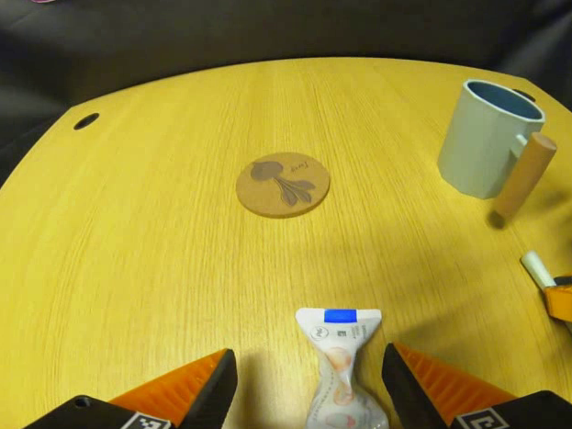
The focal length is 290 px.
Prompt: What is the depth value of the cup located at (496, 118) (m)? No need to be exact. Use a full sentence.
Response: The distance between the lens and the cup located at (496, 118) is 0.17 m.

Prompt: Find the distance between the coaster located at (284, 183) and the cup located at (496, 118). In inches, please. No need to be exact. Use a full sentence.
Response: The actual distance between the coaster located at (284, 183) and the cup located at (496, 118) is close to 7 in.

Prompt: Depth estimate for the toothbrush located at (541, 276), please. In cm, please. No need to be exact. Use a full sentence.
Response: The toothbrush located at (541, 276) appears at a camera distance of 18 cm.

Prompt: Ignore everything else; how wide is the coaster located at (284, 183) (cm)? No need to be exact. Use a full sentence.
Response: For the coaster located at (284, 183), the width is 8 cm.

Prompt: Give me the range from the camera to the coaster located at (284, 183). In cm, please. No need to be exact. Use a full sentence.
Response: Measured from the camera, the coaster located at (284, 183) is 26 cm away.

